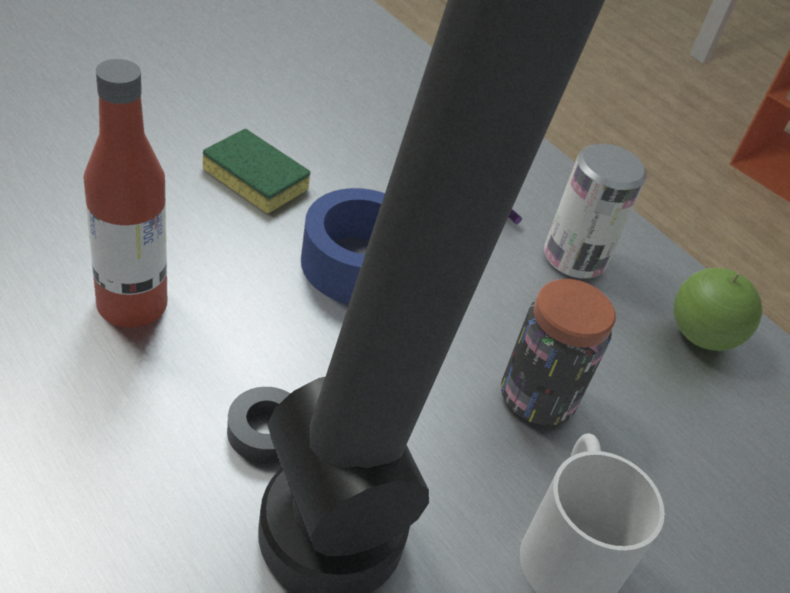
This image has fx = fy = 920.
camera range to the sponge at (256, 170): 91.0cm
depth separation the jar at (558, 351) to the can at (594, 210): 14.3cm
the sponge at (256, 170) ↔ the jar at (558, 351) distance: 37.4cm
